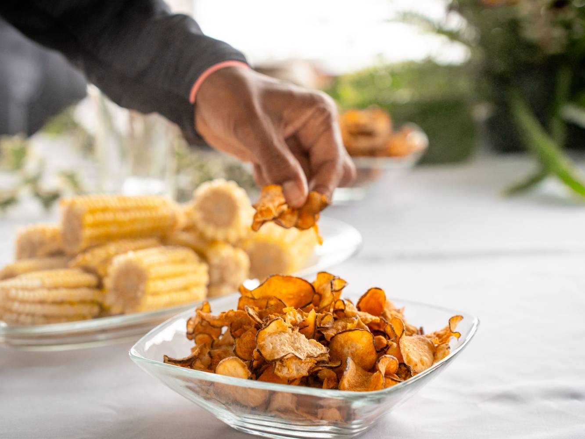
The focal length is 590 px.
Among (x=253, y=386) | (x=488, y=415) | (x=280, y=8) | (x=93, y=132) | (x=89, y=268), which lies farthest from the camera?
(x=280, y=8)

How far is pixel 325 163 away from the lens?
0.75 m

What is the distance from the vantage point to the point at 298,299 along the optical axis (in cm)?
54

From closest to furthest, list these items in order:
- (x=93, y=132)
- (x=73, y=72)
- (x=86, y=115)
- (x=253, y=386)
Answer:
(x=253, y=386), (x=93, y=132), (x=86, y=115), (x=73, y=72)

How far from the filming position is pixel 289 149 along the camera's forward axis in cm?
78

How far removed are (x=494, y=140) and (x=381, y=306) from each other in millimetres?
1598

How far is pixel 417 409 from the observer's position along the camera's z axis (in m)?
0.52

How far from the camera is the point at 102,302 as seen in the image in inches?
26.9

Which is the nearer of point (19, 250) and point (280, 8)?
point (19, 250)

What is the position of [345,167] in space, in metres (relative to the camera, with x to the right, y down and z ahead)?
(0.07, -0.07, 0.76)

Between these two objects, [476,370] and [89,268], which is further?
[89,268]

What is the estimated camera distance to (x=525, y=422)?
1.66 ft

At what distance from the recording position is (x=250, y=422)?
0.45 m

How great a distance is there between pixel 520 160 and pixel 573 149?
195 millimetres

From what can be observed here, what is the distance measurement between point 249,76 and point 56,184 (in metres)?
0.85

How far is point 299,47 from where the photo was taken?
3.89 meters

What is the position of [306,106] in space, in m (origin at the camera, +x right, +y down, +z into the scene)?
(0.02, -0.14, 0.73)

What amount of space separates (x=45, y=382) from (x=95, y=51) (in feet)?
1.69

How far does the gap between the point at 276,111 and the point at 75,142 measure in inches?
48.5

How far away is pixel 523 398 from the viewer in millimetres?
546

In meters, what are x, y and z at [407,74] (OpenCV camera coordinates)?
(0.39, -0.49, 1.98)

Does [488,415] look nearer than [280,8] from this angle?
Yes

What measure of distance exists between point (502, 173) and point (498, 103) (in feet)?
1.08
